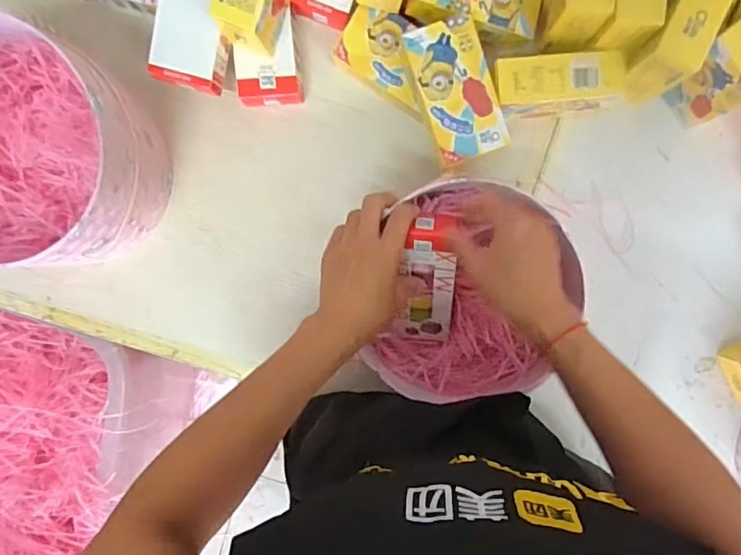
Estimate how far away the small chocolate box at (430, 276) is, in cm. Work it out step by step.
Edges: (438, 213), (420, 340)
Actual size: about 13.1 cm
Apparent size = sqrt((438 - 420)^2 + (340 - 213)^2) = 128 px
Focal length: about 540 px
Depth = focal length * actual size / apparent size = 540 * 13.1 / 128 = 55.3 cm
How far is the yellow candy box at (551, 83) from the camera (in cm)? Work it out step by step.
Edges: (494, 84), (625, 79)
Actual size: about 13.9 cm
Apparent size = sqrt((625 - 494)^2 + (84 - 79)^2) = 131 px
Depth = focal length * actual size / apparent size = 540 * 13.9 / 131 = 57.3 cm
